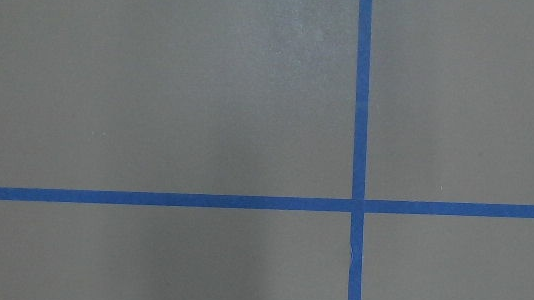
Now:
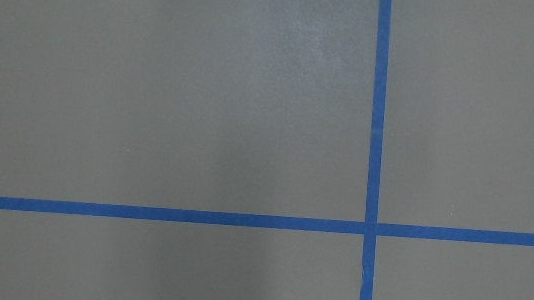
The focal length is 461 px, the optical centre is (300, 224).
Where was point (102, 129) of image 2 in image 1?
[79, 113]
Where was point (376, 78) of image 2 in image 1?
[359, 49]
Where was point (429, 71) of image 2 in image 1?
[415, 39]
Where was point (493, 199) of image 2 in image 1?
[485, 171]
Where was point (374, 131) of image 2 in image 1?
[359, 104]
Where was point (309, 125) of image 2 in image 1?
[291, 101]
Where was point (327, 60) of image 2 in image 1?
[308, 32]
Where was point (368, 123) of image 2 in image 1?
[352, 96]
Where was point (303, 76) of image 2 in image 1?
[283, 50]
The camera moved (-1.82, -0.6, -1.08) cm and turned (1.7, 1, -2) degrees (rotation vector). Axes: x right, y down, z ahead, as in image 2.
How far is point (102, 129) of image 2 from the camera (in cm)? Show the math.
Same point in image 1: (79, 113)
Lens distortion: small
Corrected for the turn = (79, 113) rotated by (-1.7, -1, 2) degrees = (74, 119)
Disparity in x = 74 - 102 = -28 px
Pixels from centre = 74 - 300 = -226 px
Depth = (focal length × move right - pixels from centre × move ahead) / disparity = (461 × (-1.82) - (-226) × (-1.08)) / (-28) = (-839.02 - 244.08) / (-28) = -1083.1 / (-28) = 38.7 cm
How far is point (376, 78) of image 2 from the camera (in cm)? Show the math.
Same point in image 1: (359, 49)
Lens distortion: small
Corrected for the turn = (359, 49) rotated by (-1.7, -1, 2) degrees = (356, 67)
Disparity in x = 356 - 376 = -20 px
Pixels from centre = 356 - 300 = 56 px
Depth = (focal length × move right - pixels from centre × move ahead) / disparity = (461 × (-1.82) - 56 × (-1.08)) / (-20) = (-839.02 - (-60.48)) / (-20) = -778.54 / (-20) = 38.9 cm
